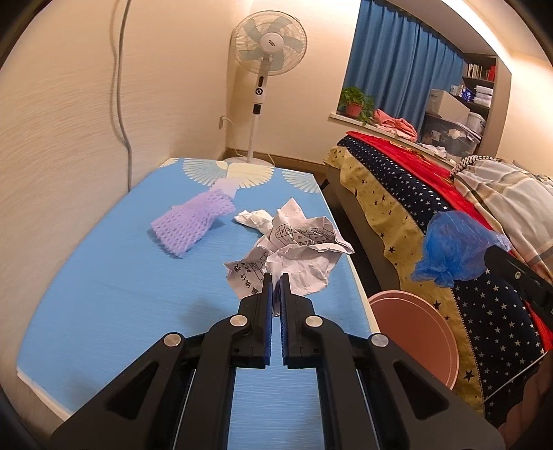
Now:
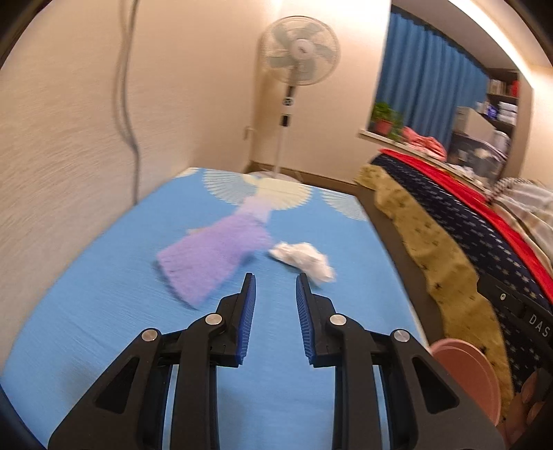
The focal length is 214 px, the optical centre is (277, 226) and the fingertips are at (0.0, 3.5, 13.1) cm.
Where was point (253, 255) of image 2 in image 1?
[222, 220]
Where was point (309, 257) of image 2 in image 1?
[263, 219]
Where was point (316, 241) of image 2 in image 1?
[272, 209]
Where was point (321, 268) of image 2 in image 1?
[272, 227]
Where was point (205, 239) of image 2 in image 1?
[185, 210]
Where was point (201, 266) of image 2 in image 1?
[183, 228]
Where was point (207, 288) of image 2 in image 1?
[188, 242]
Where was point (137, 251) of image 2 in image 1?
[135, 224]
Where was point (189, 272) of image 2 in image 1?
[174, 233]
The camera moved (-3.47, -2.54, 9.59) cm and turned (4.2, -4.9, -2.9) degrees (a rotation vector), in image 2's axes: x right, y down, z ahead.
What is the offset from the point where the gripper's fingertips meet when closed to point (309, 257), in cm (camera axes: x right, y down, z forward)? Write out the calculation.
Same point in image 1: (263, 219)
Lens distortion: small
Corrected for the turn = (263, 219) rotated by (-4.2, 4.9, 2.9) degrees = (281, 234)
Parallax in x = 281 − 309 = -28 px
Pixels from centre = 281 − 277 = 4 px
Depth = (focal length × move right − pixels from centre × move ahead) ÷ parallax = (214 × (-3.47) − 4 × 9.59) ÷ (-28) = (-742.58 − 38.36) ÷ (-28) = -780.94 ÷ (-28) = 27.9 cm
Right of the camera = (x − centre x) × depth ÷ focal length = (309 − 277) × 27.9 ÷ 214 = 4.2 cm
Down from the camera = (y − centre y) × depth ÷ focal length = (257 − 226) × 27.9 ÷ 214 = 4.0 cm
Offset = (right, down, depth) − fingertips = (4.2, 4.0, 27.9) − (0.0, 3.5, 13.1) = (4.2, 0.5, 14.8) cm
Is that point where the fingertips would close? no
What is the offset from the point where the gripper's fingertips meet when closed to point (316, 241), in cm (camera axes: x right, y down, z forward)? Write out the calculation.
Same point in image 1: (272, 209)
Lens distortion: small
Corrected for the turn = (272, 209) rotated by (-4.2, 4.9, 2.9) degrees = (291, 225)
Parallax in x = 291 − 316 = -25 px
Pixels from centre = 291 − 277 = 14 px
Depth = (focal length × move right − pixels from centre × move ahead) ÷ parallax = (214 × (-3.47) − 14 × 9.59) ÷ (-25) = (-742.58 − 134.26) ÷ (-25) = -876.84 ÷ (-25) = 35.1 cm
Right of the camera ≈ 6.6 cm
Down from the camera ≈ 2.4 cm
Offset = (right, down, depth) − fingertips = (6.6, 2.4, 35.1) − (0.0, 3.5, 13.1) = (6.6, -1.1, 22.0) cm
Is that point where the fingertips would close? no
